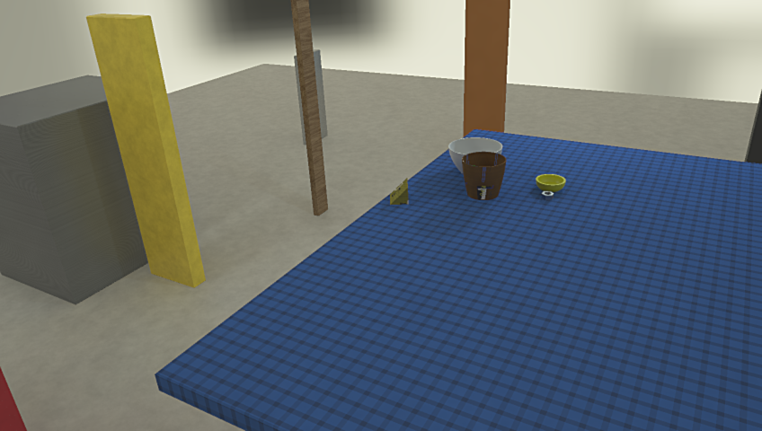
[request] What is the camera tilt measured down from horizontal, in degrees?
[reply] 26
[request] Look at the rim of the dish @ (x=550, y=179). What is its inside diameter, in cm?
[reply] 5.0
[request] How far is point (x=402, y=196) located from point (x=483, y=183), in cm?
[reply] 15.6
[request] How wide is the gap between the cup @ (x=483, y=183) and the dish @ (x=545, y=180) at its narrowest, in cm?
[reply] 7.2
